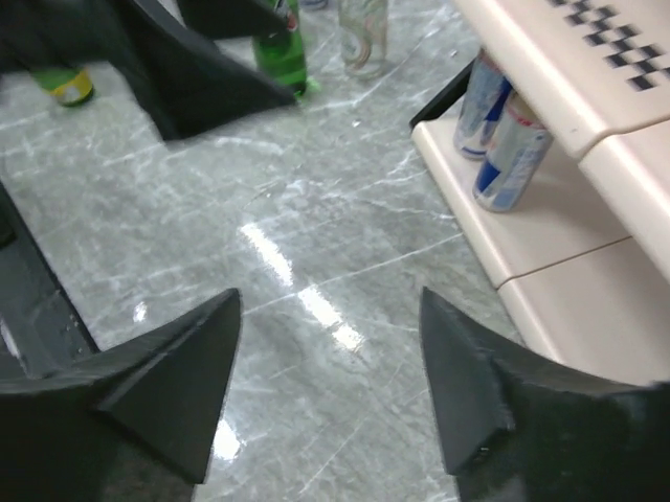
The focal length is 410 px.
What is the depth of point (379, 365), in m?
0.413
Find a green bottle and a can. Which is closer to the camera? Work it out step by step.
Green bottle: pixel (277, 51), depth: about 51.9 cm
Can: pixel (521, 141), depth: about 36.2 cm
Comparison: 36.2 < 51.9
Closer to the camera: can
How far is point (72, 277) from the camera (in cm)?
48.4
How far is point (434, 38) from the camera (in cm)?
63.7
